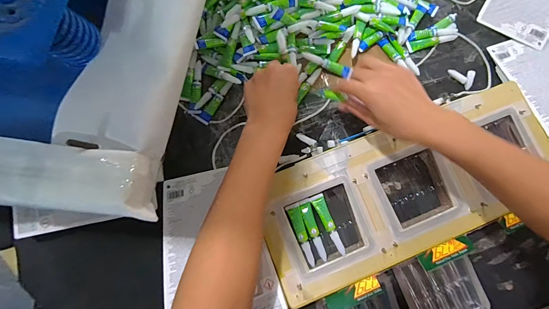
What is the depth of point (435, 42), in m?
0.485
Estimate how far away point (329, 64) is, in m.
0.453
